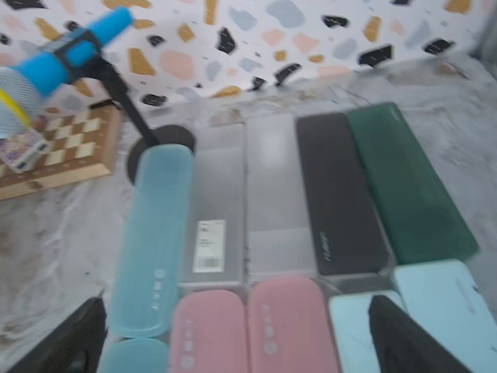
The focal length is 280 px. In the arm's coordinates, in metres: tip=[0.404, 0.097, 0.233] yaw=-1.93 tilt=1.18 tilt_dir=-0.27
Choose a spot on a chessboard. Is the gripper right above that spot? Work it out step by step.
Chessboard: at (82, 136)
Spot straight below the gripper: (285, 371)
Error right in the image ≈ -0.300 m
Error up in the image ≈ 0.289 m
Image right, in the arm's axes = (cos(yaw), sin(yaw)) = (cos(-1.93), sin(-1.93)) = (-0.352, -0.936)
Image up, in the arm's axes = (-sin(yaw), cos(yaw)) = (0.936, -0.352)
Move = error right × image right + error up × image up = -0.300 × (-0.352, -0.936) + 0.289 × (0.936, -0.352) = (0.376, 0.179) m
New position = tip + move = (0.404, 0.097) + (0.376, 0.179) = (0.780, 0.276) m
Length of the move = √(0.376² + 0.179²) = 0.416 m
Lined up (within 0.02 m)? 0.416 ≥ 0.02, so no
